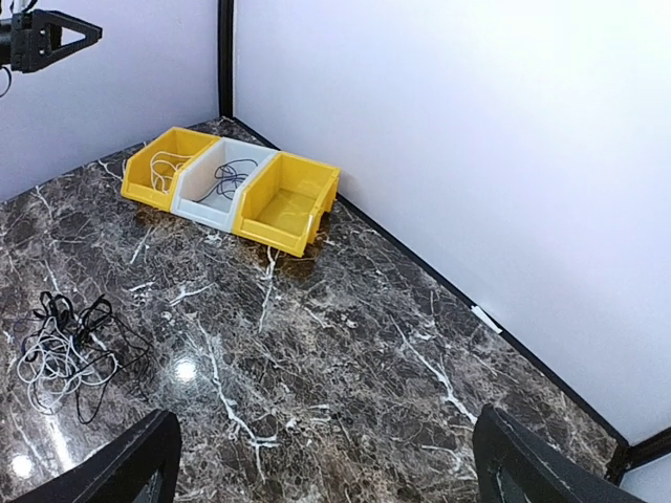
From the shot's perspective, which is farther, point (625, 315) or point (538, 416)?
point (538, 416)

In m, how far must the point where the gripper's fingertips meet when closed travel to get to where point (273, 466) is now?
0.317

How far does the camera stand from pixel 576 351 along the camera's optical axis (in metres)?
0.442

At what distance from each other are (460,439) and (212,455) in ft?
0.979

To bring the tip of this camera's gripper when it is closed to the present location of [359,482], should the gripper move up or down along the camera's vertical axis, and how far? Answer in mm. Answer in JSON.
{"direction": "down", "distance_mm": 204}

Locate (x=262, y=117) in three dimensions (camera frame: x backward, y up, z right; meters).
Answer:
(-0.818, 0.325, -0.152)

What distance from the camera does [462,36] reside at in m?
0.389

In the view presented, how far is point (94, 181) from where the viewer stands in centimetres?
64.0

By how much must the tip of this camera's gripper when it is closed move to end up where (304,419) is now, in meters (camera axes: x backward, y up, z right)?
(-0.297, -0.143, -0.025)

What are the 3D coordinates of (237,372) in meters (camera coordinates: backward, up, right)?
(-0.419, -0.148, -0.109)

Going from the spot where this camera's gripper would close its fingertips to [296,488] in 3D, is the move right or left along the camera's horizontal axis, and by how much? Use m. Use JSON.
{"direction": "left", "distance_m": 0.032}

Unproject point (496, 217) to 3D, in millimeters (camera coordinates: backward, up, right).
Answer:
(-476, 50, 245)

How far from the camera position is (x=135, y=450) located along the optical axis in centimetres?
7.0

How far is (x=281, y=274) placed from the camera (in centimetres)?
53.8

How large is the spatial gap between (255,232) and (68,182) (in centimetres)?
47.3

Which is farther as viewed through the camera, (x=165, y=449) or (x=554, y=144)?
(x=554, y=144)

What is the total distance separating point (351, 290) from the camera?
0.532 metres

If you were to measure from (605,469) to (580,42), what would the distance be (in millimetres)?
570

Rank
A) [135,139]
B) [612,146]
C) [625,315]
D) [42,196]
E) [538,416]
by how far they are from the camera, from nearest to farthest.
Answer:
[612,146]
[625,315]
[538,416]
[42,196]
[135,139]

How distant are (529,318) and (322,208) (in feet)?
1.210

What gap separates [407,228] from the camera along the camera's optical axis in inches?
24.49

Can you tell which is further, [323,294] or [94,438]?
[323,294]

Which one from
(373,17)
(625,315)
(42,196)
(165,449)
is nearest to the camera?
(165,449)

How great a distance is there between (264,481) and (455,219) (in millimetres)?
451

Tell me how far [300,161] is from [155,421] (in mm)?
577

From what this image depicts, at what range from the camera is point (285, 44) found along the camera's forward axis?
0.646 metres

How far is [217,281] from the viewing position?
1.683ft
